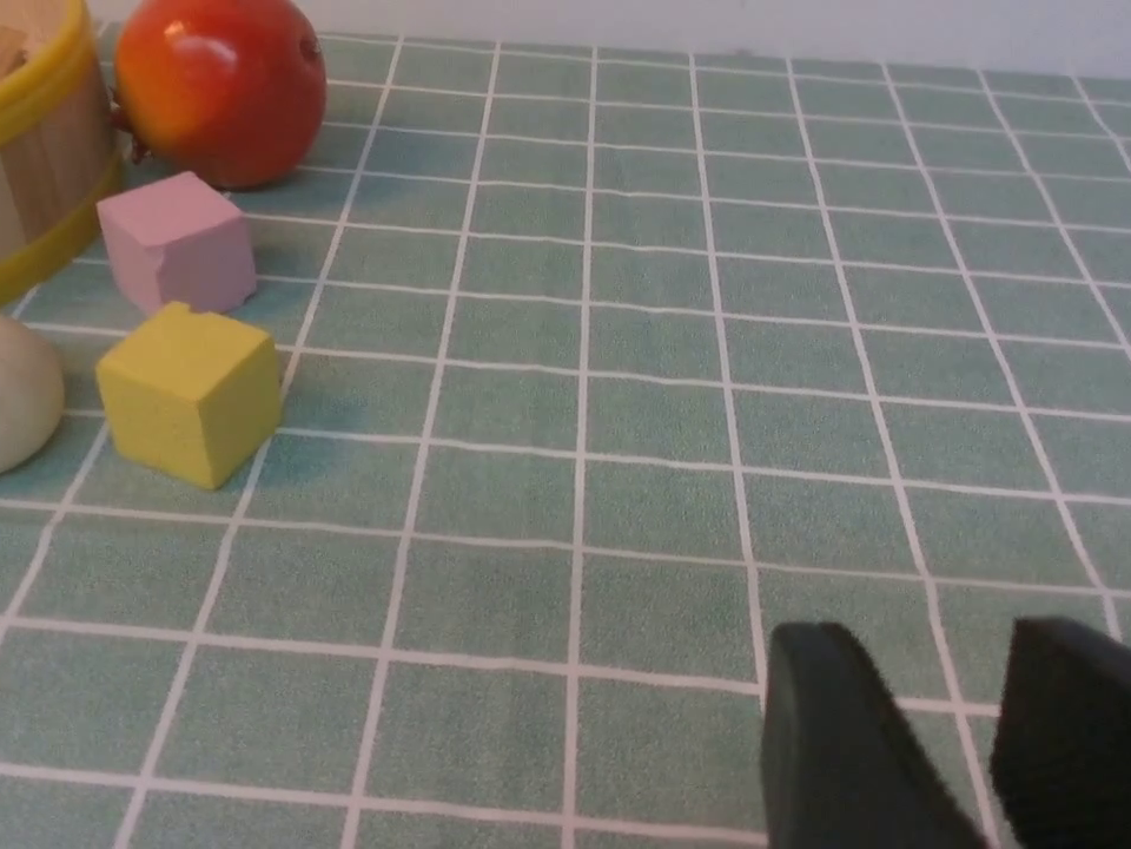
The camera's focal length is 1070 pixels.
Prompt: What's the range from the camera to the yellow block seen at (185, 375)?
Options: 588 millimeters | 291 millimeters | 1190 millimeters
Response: 291 millimeters

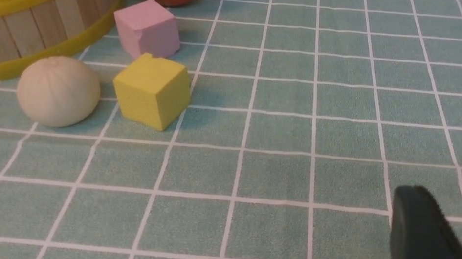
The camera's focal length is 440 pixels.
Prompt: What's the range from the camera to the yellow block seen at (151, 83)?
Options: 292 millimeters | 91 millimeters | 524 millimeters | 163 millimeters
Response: 292 millimeters

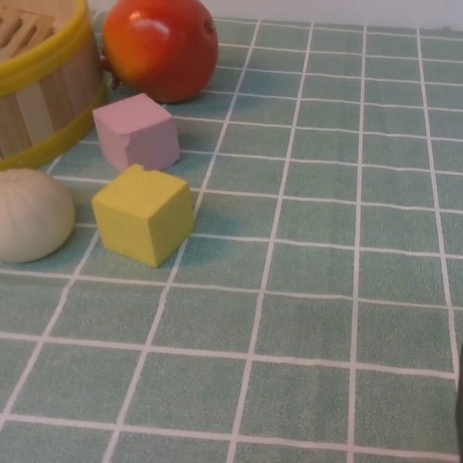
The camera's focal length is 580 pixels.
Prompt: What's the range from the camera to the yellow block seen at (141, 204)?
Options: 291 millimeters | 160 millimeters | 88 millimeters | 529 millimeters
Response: 291 millimeters

